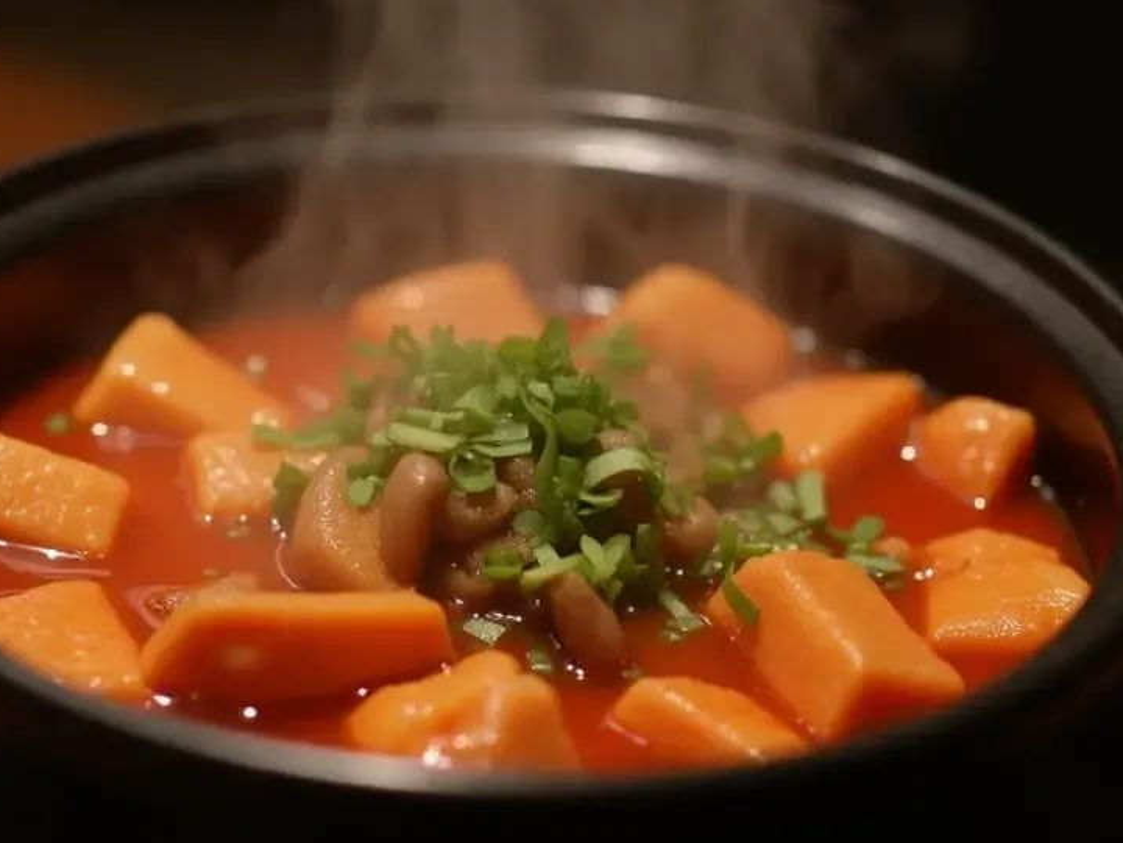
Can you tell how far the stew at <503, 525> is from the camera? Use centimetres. 49.4 cm.
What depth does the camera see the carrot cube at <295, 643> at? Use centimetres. 46.0 cm.
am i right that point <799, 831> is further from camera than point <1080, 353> No.
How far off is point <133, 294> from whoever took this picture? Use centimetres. 56.9 cm.
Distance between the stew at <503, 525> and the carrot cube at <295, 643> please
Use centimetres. 4.9 cm.
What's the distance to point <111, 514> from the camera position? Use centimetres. 51.7 cm.
